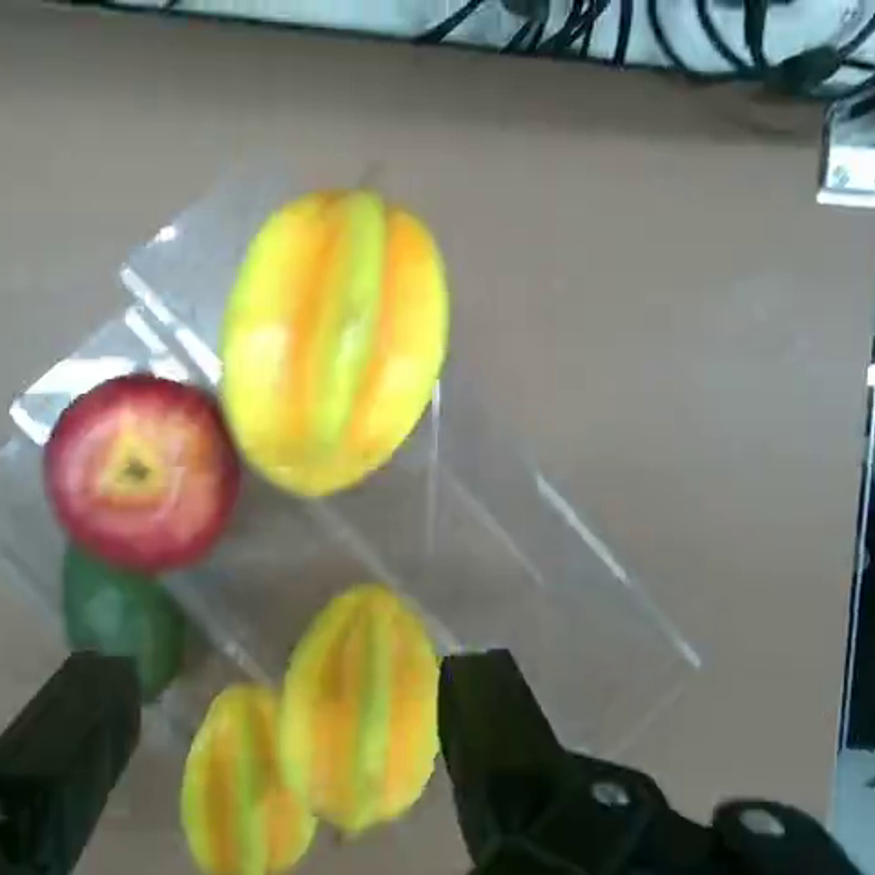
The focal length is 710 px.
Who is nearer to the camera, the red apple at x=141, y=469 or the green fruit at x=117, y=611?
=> red apple
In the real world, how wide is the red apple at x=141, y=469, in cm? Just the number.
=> 7.4
